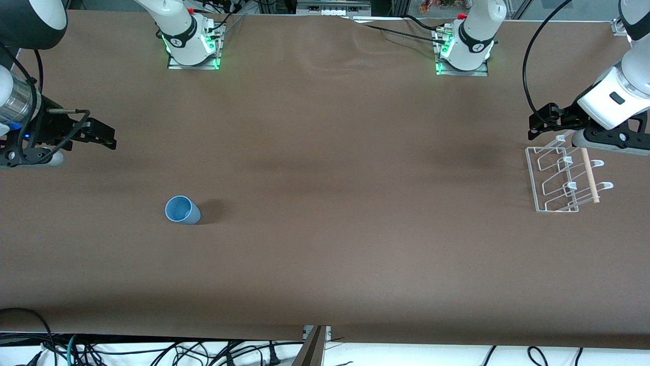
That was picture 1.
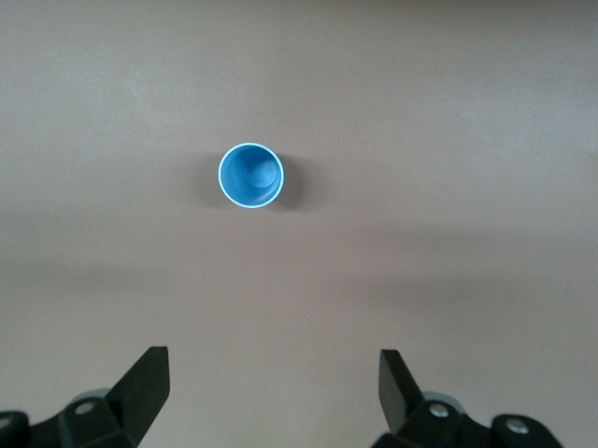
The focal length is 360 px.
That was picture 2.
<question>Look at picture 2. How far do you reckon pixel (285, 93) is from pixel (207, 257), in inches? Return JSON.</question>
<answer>{"value_in": 10.7}</answer>
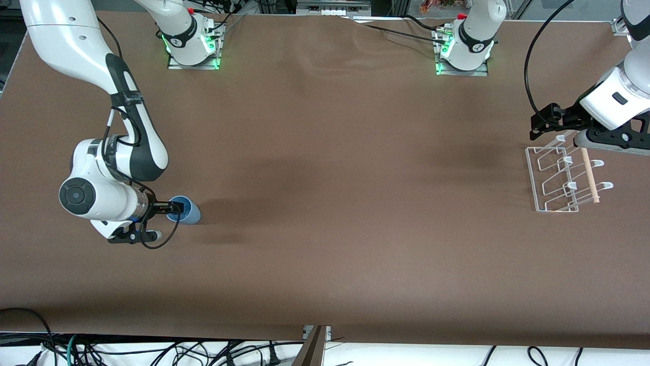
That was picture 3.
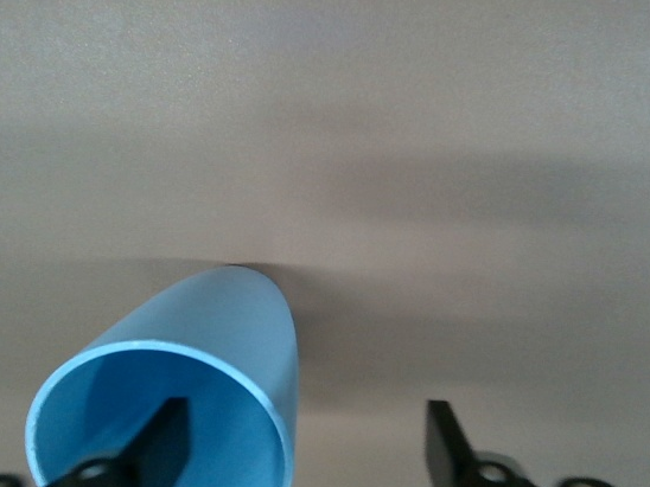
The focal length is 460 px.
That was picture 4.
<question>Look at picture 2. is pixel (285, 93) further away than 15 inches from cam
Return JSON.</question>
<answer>{"value": true}</answer>
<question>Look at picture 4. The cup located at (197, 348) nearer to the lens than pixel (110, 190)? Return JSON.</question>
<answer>{"value": true}</answer>
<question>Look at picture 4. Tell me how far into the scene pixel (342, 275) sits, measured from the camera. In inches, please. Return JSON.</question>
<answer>{"value_in": 8.9}</answer>
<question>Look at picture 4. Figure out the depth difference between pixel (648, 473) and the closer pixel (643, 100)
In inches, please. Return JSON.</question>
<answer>{"value_in": 2.0}</answer>
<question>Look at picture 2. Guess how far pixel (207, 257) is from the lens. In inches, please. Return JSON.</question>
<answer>{"value_in": 22.1}</answer>
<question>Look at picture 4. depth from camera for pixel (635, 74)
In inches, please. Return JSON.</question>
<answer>{"value_in": 7.7}</answer>
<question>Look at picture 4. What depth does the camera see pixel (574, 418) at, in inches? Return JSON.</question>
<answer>{"value_in": 9.5}</answer>
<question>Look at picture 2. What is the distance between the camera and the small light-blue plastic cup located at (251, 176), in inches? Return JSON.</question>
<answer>{"value_in": 21.1}</answer>
